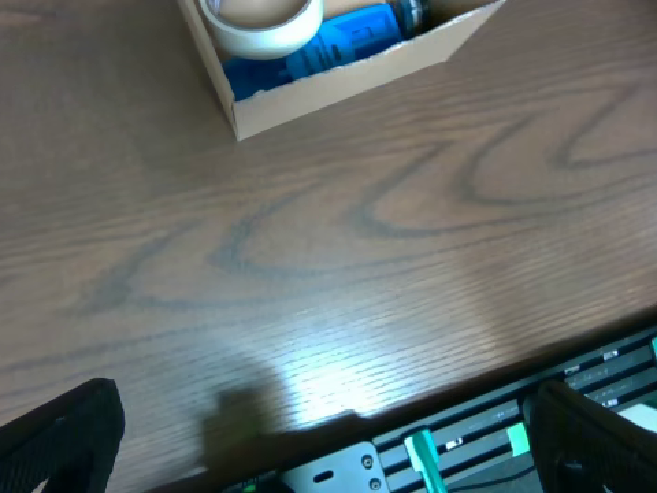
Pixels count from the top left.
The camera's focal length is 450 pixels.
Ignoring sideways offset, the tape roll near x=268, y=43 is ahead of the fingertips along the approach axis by 27.6 centimetres.
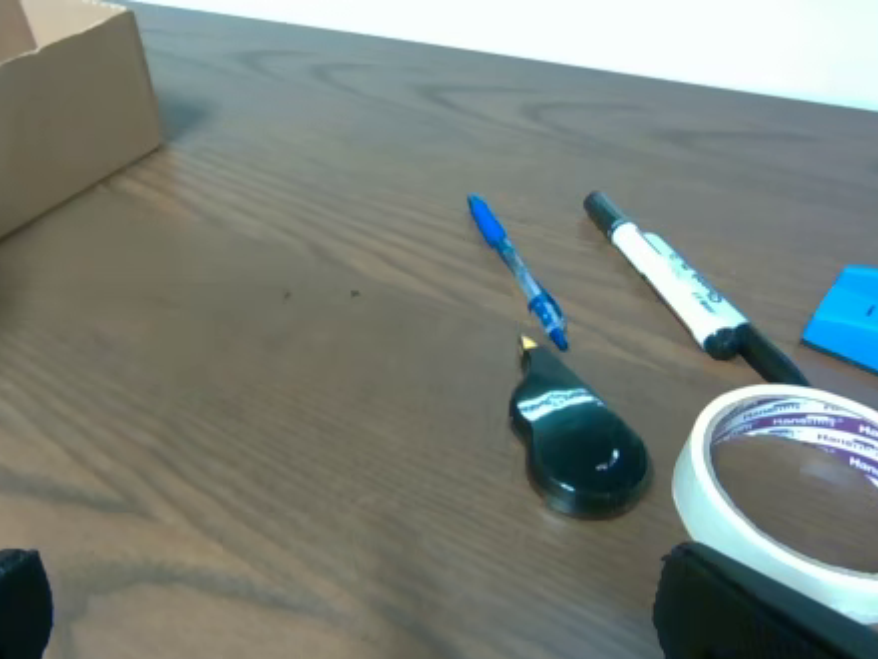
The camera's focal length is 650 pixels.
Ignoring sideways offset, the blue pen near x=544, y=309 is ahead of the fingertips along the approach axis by 23.9 centimetres.
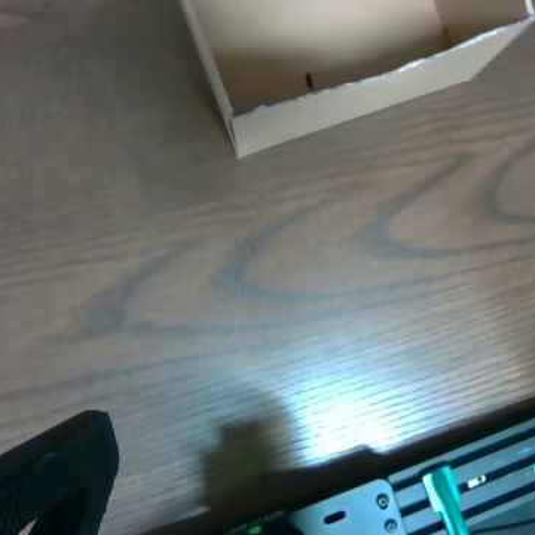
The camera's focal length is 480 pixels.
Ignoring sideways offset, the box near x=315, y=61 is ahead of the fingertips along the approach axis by 32.3 centimetres.
